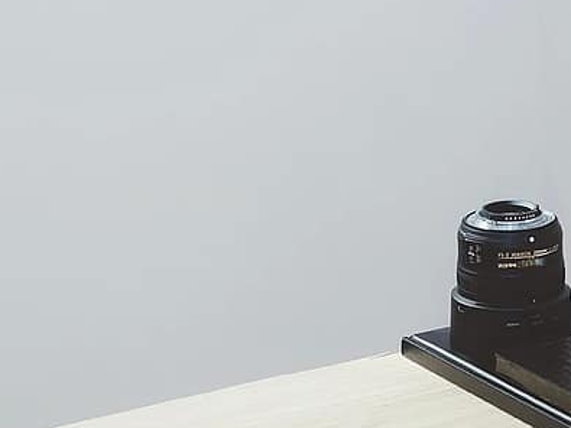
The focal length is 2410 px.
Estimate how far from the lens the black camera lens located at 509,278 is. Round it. 160 cm
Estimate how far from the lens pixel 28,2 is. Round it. 217 cm
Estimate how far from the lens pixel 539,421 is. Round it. 152 cm
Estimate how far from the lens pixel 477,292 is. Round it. 161 cm
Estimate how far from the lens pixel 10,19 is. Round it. 216 cm
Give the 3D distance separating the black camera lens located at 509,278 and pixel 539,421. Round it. 12 cm
